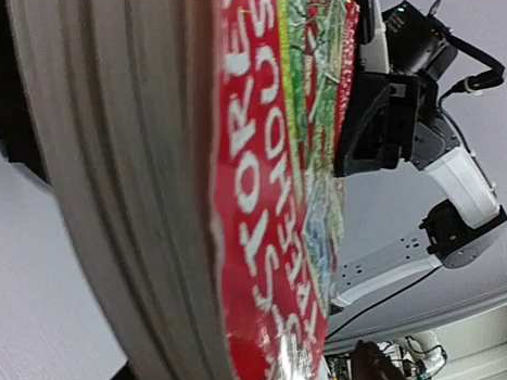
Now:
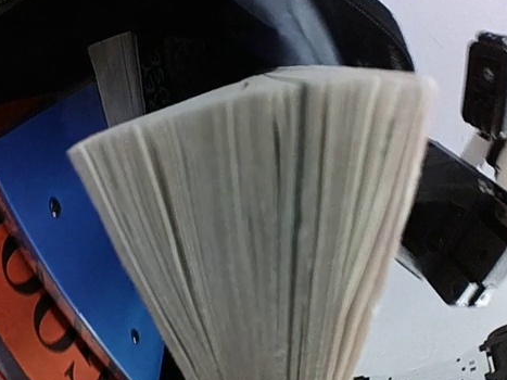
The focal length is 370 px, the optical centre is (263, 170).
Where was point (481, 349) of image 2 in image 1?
[421, 227]
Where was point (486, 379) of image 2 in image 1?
[429, 252]
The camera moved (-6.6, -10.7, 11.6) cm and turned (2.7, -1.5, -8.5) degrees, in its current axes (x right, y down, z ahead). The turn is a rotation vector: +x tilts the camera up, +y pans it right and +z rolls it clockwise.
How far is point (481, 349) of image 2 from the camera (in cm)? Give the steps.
Same point in image 1: (421, 227)
Lens distortion: too large to triangulate
Depth ≈ 41.7 cm
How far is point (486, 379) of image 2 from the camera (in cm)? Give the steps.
Same point in image 1: (429, 252)
Lens distortion: too large to triangulate
Depth ≈ 38.3 cm
